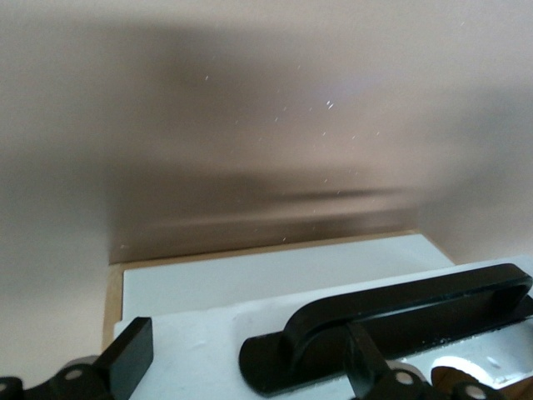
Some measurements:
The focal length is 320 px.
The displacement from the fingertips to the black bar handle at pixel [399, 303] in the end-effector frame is 7.7cm to the right, 1.1cm up and 0.2cm forward.
